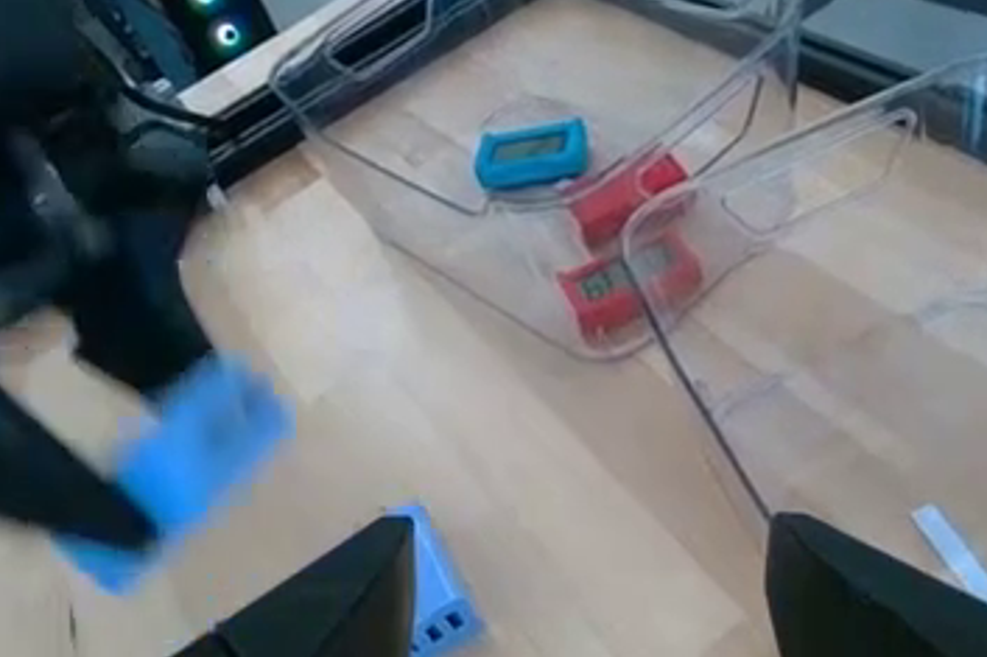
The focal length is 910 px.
To reach the light blue plug block at <219, 431>, the hand has to go left.
The forward distance from the fingertips along the tool axis to the light blue plug block at <219, 431> is 13.1 cm.
